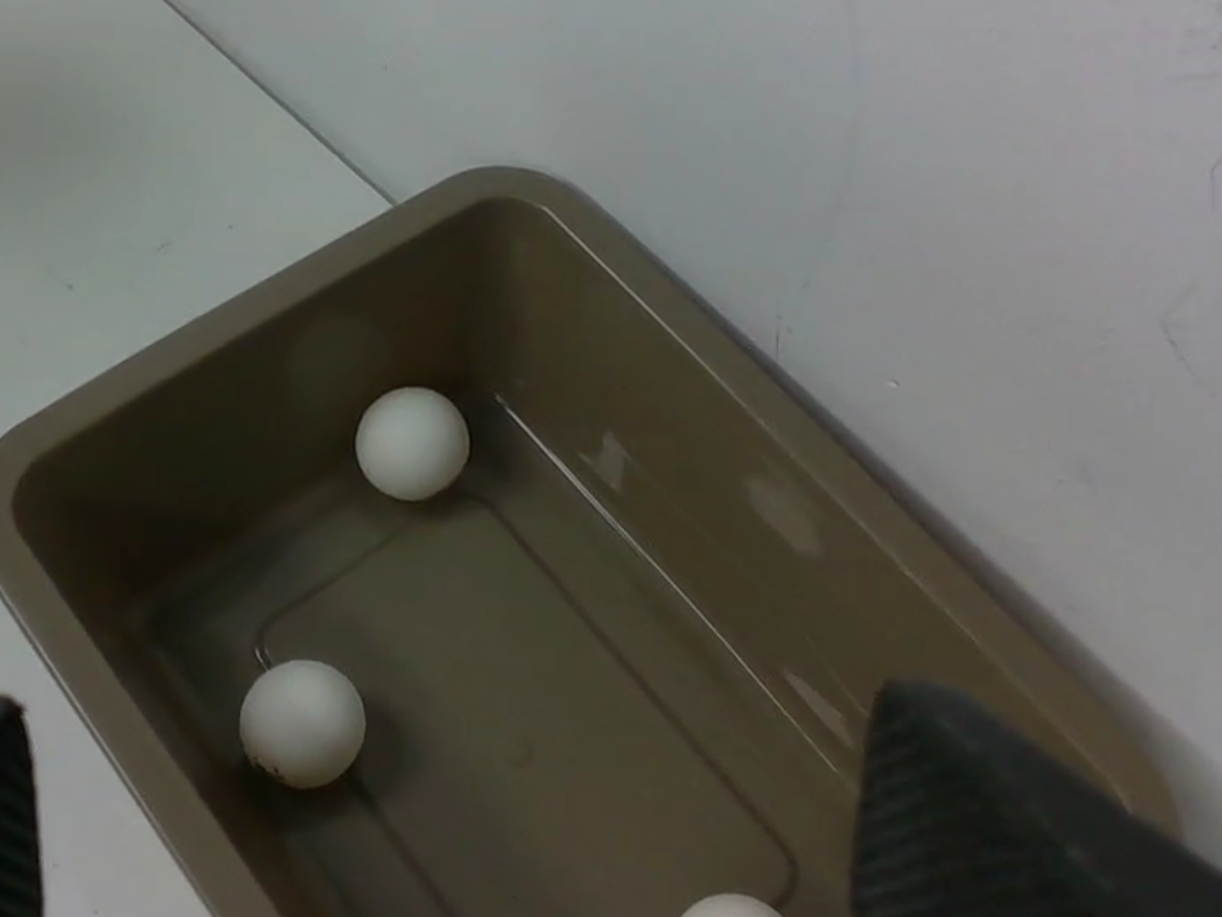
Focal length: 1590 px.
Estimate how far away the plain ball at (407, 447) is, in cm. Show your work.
Physical size ~ 4.0 cm
Opposite edges: (371, 483), (452, 403)
Size in pixels = sqrt((452 - 371)**2 + (483 - 403)**2) = 114 px
Distance from the camera = focal length * physical size / size in pixels = 1590 * 4.0 / 114 = 55.8 cm
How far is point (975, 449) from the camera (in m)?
0.47
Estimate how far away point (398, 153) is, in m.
0.63
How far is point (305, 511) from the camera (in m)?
0.57
